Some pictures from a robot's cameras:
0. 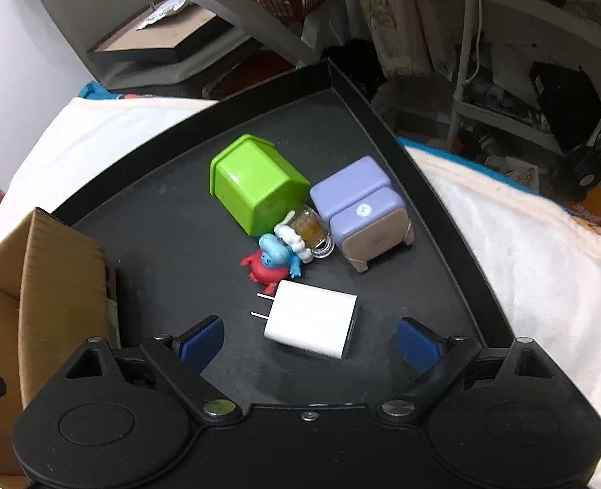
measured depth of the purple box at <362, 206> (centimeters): 15.2
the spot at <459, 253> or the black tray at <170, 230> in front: spot at <459, 253>
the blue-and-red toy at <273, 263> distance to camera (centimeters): 18.0
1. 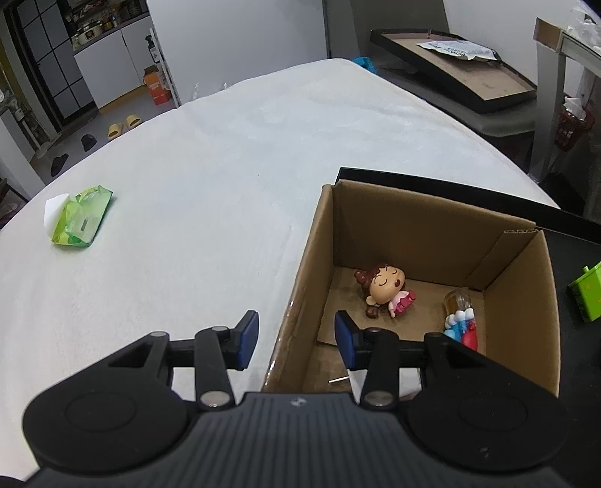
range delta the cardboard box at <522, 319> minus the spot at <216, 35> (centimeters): -89.3
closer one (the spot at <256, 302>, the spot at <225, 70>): spot at <256, 302>
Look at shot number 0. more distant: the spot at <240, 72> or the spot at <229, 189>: spot at <240, 72>
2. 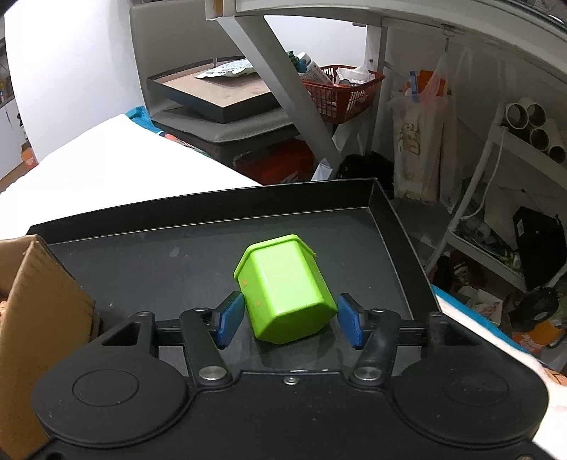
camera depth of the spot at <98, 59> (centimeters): 89.5
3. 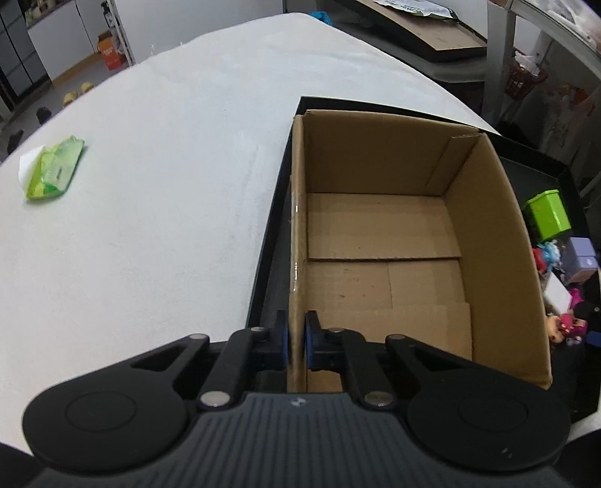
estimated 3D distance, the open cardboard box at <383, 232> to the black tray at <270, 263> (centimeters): 9.8
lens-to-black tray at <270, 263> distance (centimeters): 22.5
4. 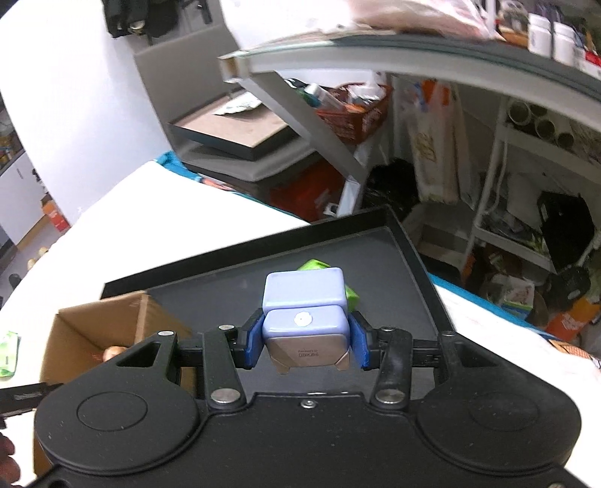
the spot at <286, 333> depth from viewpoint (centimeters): 11.0
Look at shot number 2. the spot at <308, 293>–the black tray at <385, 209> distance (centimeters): 12.5
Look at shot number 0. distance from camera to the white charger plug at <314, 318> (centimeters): 15.7
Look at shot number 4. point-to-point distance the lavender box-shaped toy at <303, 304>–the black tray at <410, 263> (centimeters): 19.4
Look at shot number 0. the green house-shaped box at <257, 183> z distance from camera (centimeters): 17.2
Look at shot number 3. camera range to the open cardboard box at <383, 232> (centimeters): 22.7
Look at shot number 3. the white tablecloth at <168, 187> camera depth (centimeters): 26.9
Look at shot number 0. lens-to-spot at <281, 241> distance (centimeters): 18.1
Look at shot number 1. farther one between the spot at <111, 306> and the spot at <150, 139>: spot at <150, 139>
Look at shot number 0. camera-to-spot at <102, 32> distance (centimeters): 51.6
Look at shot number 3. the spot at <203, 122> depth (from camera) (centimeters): 31.5
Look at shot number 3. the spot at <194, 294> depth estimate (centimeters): 21.9
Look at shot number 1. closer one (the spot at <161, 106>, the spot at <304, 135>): spot at <304, 135>
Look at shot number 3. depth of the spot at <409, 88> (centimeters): 34.3
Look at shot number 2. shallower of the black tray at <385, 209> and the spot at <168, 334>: spot at <168, 334>
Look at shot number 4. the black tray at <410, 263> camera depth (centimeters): 28.0
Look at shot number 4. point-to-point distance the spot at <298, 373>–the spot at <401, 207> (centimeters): 49.8
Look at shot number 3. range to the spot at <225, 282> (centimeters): 22.3
